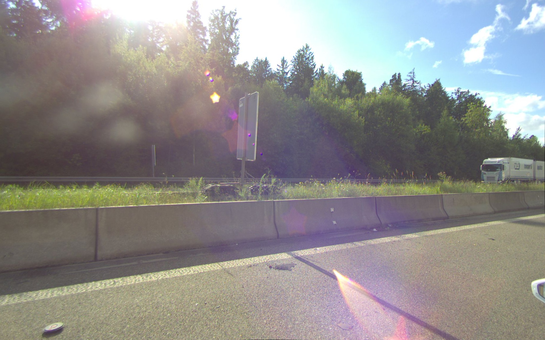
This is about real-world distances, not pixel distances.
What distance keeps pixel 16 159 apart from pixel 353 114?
3382 centimetres

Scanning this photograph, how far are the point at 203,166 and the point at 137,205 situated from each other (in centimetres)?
2294

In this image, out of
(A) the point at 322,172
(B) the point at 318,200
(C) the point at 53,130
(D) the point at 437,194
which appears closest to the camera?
(B) the point at 318,200

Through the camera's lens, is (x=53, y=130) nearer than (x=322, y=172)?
Yes

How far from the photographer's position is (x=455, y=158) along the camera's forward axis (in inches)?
1983

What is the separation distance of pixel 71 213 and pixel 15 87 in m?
22.0

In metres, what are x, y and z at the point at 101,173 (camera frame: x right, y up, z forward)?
(-14.48, -0.13, 23.38)

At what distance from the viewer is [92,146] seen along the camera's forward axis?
24.5m

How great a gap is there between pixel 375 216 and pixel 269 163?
22799 millimetres

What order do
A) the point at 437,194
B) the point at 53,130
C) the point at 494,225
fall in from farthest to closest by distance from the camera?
the point at 53,130, the point at 437,194, the point at 494,225

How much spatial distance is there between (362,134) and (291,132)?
13.8 metres

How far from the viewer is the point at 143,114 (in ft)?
78.5

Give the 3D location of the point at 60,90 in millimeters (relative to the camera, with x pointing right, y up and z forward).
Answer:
(-16081, 5887, 20943)

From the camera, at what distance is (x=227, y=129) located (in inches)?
1097

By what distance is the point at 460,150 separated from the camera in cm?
5328

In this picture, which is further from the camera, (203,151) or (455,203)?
(203,151)

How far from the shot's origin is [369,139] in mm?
40543

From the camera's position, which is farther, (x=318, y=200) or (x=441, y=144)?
(x=441, y=144)

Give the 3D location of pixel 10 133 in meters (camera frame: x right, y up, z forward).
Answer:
(-18.16, 2.54, 19.25)

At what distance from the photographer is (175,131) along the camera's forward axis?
83.0 ft

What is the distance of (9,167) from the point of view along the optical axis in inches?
797

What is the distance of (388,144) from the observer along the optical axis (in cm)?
4010

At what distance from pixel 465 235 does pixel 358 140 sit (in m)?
33.8
